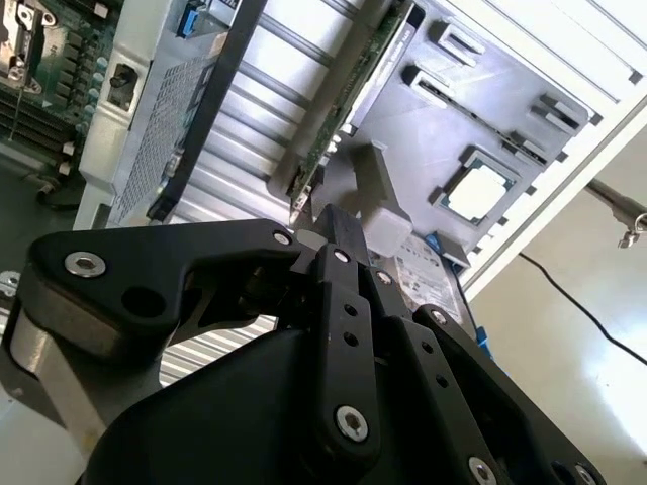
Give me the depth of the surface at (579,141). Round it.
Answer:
About 36 centimeters
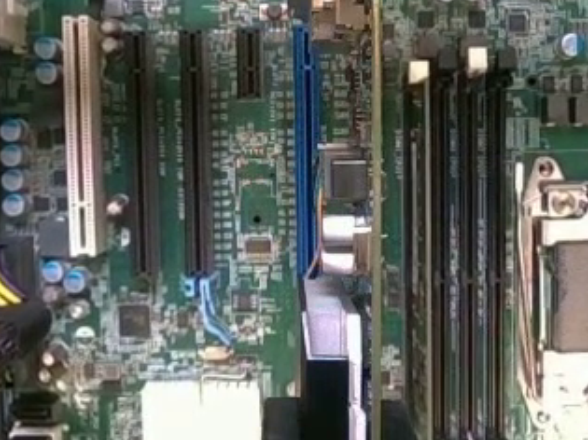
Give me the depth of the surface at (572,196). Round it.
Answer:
About 27 centimeters
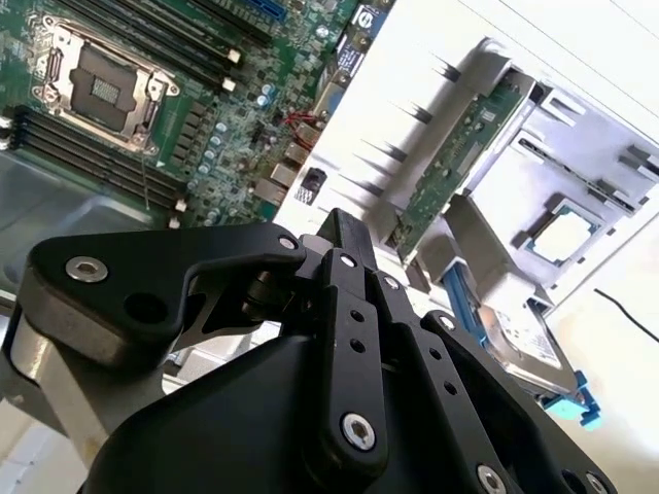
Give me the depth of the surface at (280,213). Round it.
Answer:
About 21 centimeters
